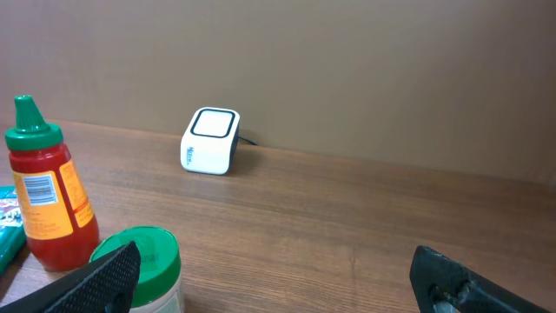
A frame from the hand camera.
Input: If the jar @ x=159, y=296 is dragged toward the bottle @ x=61, y=226, which side of the jar @ x=159, y=296 leads, right or left?
Output: left
Input: Answer true or false: in the wrist camera view, the gripper is to the right of the jar @ x=159, y=296.
Output: true
Input: Is the bottle @ x=61, y=226 farther from the left or right edge of the photo?
Output: right
